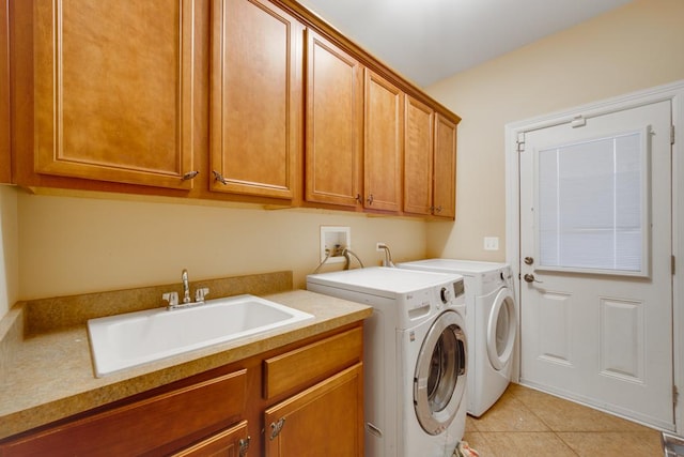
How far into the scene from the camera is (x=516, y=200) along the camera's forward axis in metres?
2.29

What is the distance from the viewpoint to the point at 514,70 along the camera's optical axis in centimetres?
231

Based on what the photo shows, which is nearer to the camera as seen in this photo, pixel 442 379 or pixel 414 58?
pixel 442 379

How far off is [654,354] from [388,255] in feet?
5.79

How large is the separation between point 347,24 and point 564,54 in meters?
1.63

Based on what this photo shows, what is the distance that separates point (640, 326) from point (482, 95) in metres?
2.05

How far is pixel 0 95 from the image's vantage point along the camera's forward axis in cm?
72

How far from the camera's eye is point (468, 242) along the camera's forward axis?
101 inches

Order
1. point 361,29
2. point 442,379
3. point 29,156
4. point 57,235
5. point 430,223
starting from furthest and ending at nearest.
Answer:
point 430,223 → point 361,29 → point 442,379 → point 57,235 → point 29,156

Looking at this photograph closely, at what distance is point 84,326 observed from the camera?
3.30 feet

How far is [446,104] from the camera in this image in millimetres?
2746

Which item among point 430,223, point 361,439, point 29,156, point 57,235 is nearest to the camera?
point 29,156

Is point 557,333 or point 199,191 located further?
point 557,333

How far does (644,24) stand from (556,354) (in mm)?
2300

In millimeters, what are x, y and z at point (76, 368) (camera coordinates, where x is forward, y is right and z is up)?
(695, -660, -348)

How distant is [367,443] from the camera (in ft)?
4.24

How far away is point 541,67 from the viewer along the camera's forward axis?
2188 mm

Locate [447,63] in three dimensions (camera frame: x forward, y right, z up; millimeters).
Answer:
(2488, 937, 1464)

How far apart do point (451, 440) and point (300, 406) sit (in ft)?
3.33

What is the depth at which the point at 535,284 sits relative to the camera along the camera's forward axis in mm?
2203

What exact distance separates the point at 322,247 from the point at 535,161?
1.82 meters

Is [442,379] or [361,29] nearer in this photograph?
[442,379]

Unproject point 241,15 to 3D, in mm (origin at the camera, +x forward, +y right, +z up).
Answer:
(1147, -414, 873)
